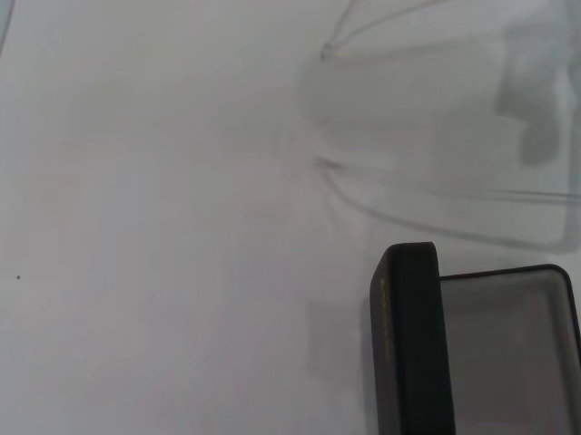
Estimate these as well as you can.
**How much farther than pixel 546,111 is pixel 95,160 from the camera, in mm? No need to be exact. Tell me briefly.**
Pixel 95,160 is farther by 93 mm.

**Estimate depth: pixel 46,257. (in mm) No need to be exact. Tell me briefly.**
I'd say 345 mm.

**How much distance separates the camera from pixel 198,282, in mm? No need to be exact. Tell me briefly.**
Around 301 mm.

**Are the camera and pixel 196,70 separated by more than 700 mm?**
No

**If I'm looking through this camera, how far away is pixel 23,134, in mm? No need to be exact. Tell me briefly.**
383 mm or so.

